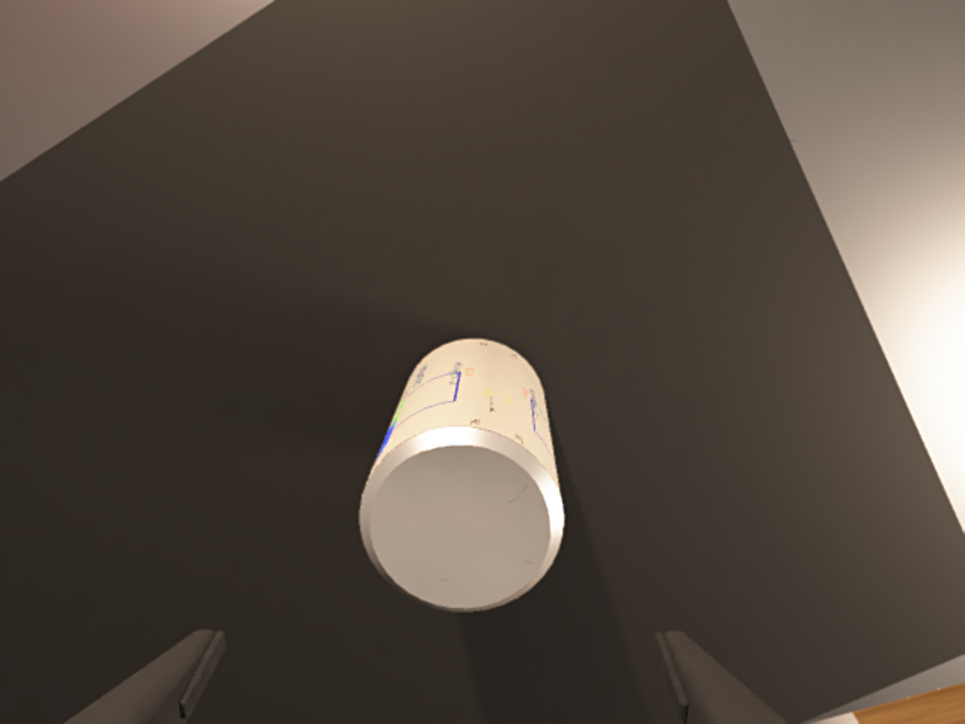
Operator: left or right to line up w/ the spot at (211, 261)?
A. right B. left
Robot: B
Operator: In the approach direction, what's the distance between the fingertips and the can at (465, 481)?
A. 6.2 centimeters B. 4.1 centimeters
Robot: A
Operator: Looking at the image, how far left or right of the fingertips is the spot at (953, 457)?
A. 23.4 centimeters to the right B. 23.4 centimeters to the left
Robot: A
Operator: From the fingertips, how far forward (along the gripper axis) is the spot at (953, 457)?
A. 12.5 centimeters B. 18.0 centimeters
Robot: B
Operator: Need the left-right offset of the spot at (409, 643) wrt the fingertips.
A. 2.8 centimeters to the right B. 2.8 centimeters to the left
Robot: B
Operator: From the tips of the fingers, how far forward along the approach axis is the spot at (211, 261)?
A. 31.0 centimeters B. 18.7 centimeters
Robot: B
